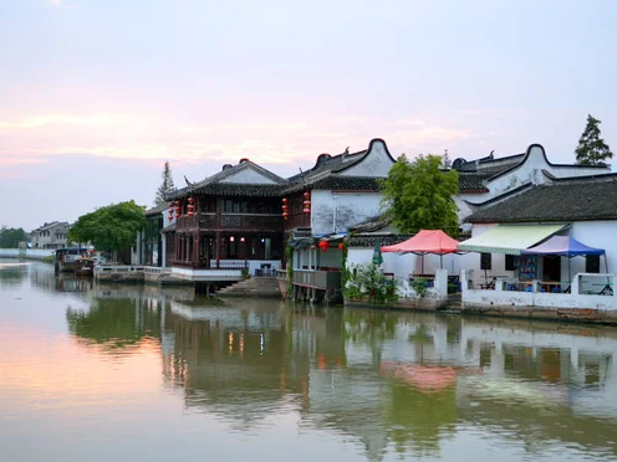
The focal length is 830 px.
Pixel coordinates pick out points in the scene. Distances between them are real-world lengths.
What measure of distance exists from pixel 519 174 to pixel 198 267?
55.1 feet

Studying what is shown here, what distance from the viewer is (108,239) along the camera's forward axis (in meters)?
59.4

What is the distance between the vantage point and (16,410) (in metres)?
13.0

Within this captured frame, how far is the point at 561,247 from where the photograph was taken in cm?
2580

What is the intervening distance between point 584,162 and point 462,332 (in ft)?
110

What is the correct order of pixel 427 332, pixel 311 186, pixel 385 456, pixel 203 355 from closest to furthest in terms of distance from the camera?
1. pixel 385 456
2. pixel 203 355
3. pixel 427 332
4. pixel 311 186

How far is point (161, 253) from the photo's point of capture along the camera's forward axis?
187ft

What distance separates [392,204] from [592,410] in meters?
20.6

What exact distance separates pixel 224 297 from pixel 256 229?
571 cm

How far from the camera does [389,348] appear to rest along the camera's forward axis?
20410 mm

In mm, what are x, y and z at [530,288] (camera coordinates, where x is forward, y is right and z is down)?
(26076, 7017, 1828)

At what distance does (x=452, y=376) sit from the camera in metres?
16.2

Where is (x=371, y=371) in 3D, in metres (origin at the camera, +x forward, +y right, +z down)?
(16.84, 1.28, 2.88)

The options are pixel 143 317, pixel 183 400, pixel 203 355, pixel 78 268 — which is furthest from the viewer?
pixel 78 268

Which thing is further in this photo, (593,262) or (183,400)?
(593,262)

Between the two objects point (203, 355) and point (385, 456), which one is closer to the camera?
point (385, 456)

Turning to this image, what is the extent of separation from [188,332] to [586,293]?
11883 mm

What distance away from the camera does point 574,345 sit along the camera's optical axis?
2061 cm

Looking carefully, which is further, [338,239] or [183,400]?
[338,239]

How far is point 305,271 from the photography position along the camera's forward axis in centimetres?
3403

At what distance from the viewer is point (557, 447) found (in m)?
10.9

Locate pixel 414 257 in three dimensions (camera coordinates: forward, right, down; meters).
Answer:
(30.78, 3.96, 1.00)

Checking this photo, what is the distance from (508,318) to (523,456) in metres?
16.2
